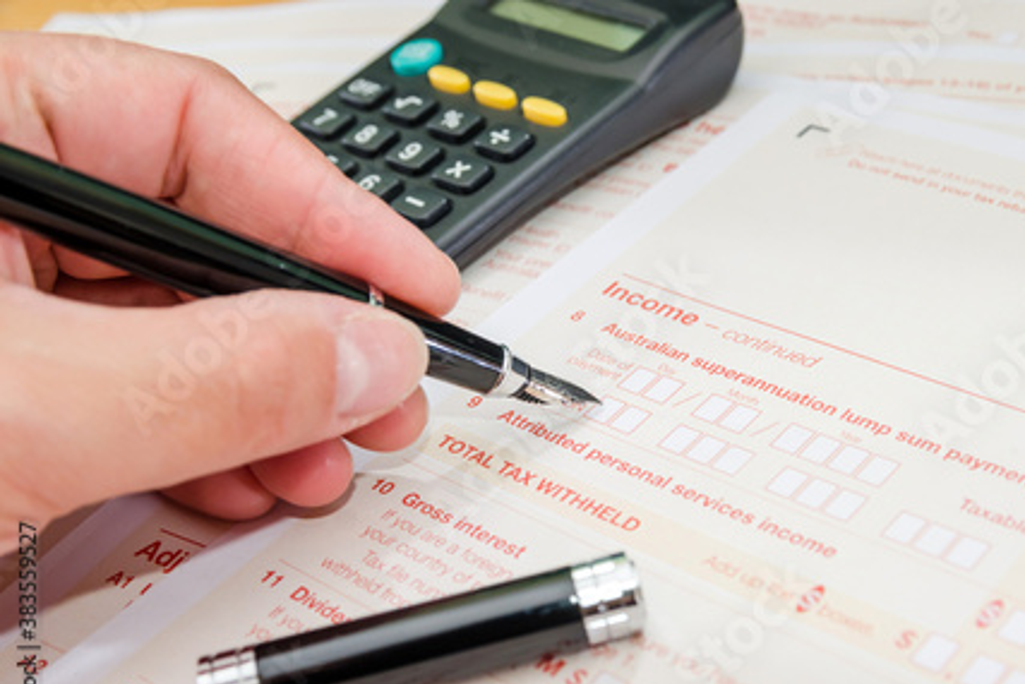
(1) The pen nib at <553, 392> vs the pen cap at <608, 598>: how much deeper into the scene is the first? I need it in cm.
Solution: My estimate is 4.7 centimeters.
(2) When you look at this photo, can you tell me which of the two, the point at <834, 82> or the point at <171, 570>, is positioned farther away from the camera that took it?
Solution: I think the point at <834, 82>.
(3) So how far away from us is the point at <332, 486> in this picture? I need it in cm.
Solution: Roughly 33.2 centimeters from the viewpoint.
